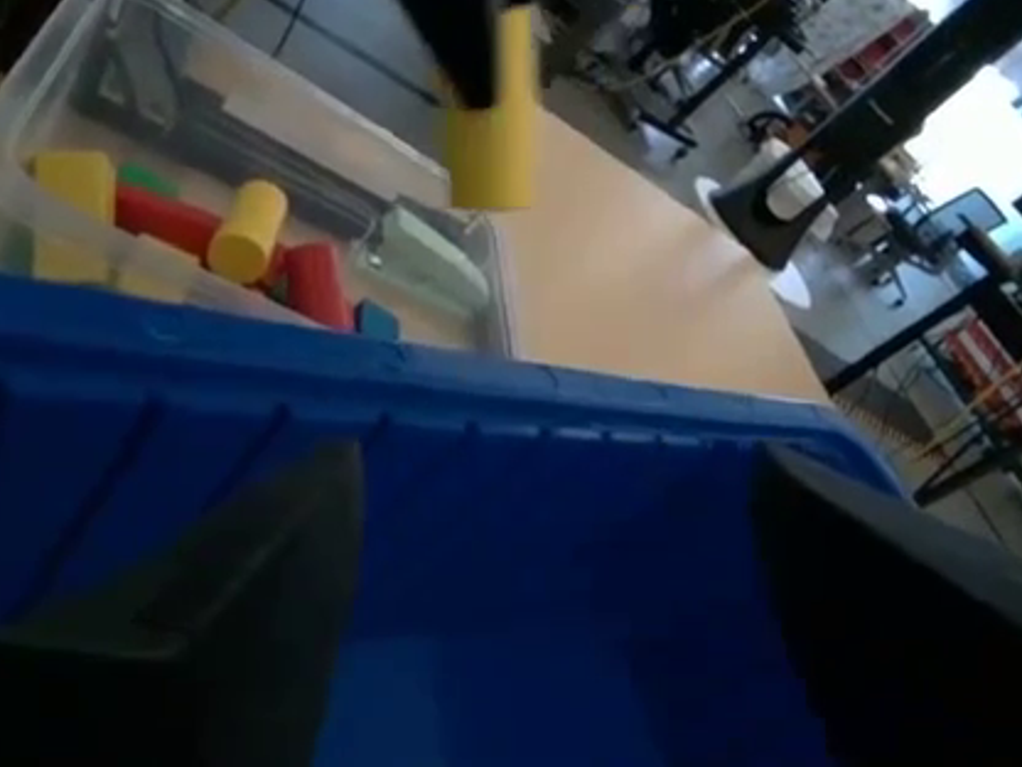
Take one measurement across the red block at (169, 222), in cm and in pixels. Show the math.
True span ≈ 5.0 cm
Opposite edges: (115, 199), (210, 240)
Span in pixels = √((210 - 115)² + (240 - 199)²) = 103 px
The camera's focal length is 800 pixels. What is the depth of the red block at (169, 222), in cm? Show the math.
Depth = focal length × true span / span in pixels = 800 × 5.0 / 103 = 38.8 cm
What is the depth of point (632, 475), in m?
0.327
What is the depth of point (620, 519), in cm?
36.7
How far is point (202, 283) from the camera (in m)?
0.299
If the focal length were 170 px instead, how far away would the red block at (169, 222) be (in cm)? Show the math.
Depth = focal length × true span / span in pixels = 170 × 5.0 / 103 = 8.3 cm
